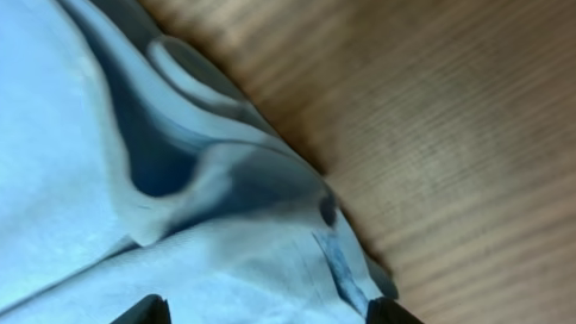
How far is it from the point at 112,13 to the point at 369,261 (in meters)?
0.128

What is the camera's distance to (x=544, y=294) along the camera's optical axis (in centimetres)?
16.4

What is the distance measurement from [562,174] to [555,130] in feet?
0.059

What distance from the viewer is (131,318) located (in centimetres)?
7.5

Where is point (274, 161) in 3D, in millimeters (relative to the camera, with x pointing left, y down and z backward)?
(5, 0, -133)

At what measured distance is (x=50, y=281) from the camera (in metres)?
0.165

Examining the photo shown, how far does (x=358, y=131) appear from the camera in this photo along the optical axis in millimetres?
135

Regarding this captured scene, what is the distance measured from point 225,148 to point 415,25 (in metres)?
0.070

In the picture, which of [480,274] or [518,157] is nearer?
[518,157]

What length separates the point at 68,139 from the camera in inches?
5.21

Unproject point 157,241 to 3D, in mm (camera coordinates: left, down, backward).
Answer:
(51, 31, -147)

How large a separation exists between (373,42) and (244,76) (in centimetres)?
4.2

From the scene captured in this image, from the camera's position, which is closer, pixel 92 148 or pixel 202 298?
pixel 92 148

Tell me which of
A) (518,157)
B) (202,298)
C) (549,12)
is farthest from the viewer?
(202,298)

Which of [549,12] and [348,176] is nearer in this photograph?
[549,12]

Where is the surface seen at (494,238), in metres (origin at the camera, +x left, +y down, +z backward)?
(-0.080, 0.030, -0.153)

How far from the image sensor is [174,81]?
11.8cm

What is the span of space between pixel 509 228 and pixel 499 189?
0.062ft

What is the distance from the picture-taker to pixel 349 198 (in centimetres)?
14.8

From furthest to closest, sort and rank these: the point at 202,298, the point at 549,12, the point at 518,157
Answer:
the point at 202,298 → the point at 518,157 → the point at 549,12

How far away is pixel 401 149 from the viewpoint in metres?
0.137

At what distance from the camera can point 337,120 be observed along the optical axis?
0.133 metres

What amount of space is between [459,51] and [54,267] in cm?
17.8
